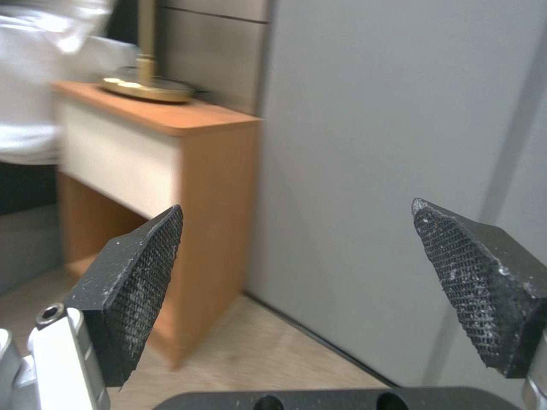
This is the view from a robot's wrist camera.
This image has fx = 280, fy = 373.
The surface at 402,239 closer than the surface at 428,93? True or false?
false
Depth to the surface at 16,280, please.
approximately 68.0 centimetres
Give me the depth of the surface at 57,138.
approximately 64.4 centimetres
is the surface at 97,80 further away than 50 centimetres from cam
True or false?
true
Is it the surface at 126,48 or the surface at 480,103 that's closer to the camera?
the surface at 480,103
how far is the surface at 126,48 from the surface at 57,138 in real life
approximately 23.9 centimetres
